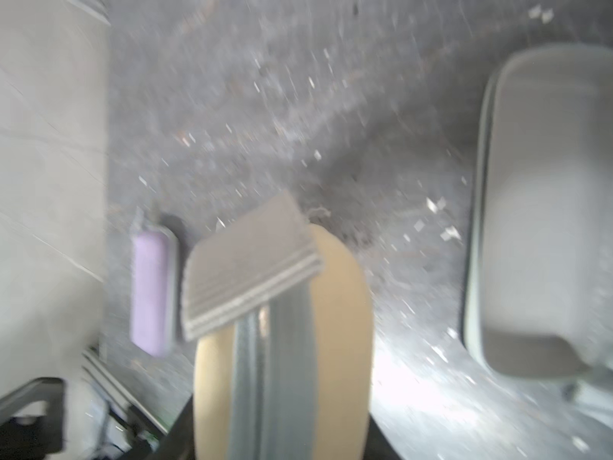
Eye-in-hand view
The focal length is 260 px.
[INFO] farthest of the spot at pixel (393,238) and the spot at pixel (52,78): The spot at pixel (52,78)
[INFO] camera range to the spot at pixel (143,266): 13.9 inches
[INFO] range the spot at pixel (143,266) to the spot at pixel (150,52): 12.9 inches
[INFO] the spot at pixel (5,171) z-depth: 16.1 inches
[INFO] the spot at pixel (508,77) depth value: 7.7 inches
